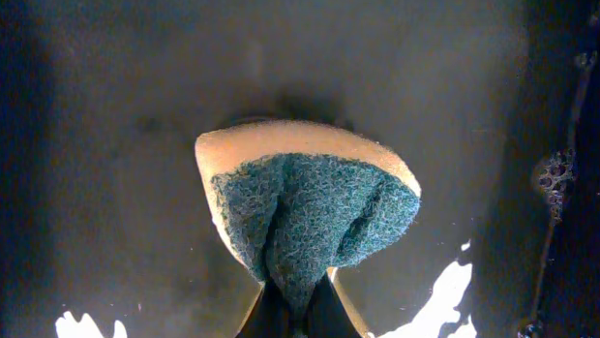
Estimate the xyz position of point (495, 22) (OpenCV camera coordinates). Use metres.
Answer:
(0.057, -0.042, 0.090)

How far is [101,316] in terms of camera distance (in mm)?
100

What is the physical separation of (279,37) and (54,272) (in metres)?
0.10

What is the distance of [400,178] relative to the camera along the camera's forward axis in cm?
8.1

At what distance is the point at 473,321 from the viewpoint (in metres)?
0.10

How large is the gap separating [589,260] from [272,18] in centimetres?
11.3

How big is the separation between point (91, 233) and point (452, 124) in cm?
11.5

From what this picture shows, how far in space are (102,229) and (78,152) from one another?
0.079 feet

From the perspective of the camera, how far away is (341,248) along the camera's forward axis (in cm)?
8.3

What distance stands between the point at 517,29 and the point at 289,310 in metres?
0.10

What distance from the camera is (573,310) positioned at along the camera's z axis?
0.09 meters

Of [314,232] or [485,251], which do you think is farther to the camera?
[485,251]

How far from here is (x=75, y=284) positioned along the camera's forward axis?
98 millimetres

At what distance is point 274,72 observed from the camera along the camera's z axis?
0.295ft

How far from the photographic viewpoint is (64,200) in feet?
0.31

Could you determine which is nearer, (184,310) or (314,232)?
(314,232)

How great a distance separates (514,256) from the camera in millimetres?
100

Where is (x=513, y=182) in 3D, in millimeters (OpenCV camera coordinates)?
(67, 4, 97)

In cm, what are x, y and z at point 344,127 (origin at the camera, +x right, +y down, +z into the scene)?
(1.3, -1.2, 9.3)

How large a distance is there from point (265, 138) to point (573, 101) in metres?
0.09
